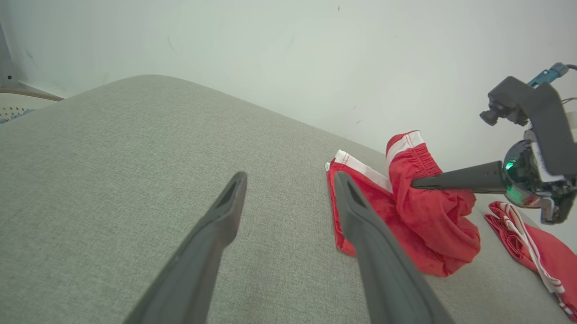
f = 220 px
Prompt: depth of the spot at column 413, row 185
[inches] Digits only.
Response: 9.1

Prompt: please estimate depth for the garment located at column 428, row 215
[inches] Digits only. Not visible? Then just say 'null'.
Response: 8.4

Prompt: The spot at column 153, row 160 is how far from the camera? [inches] Digits only.
Response: 9.4

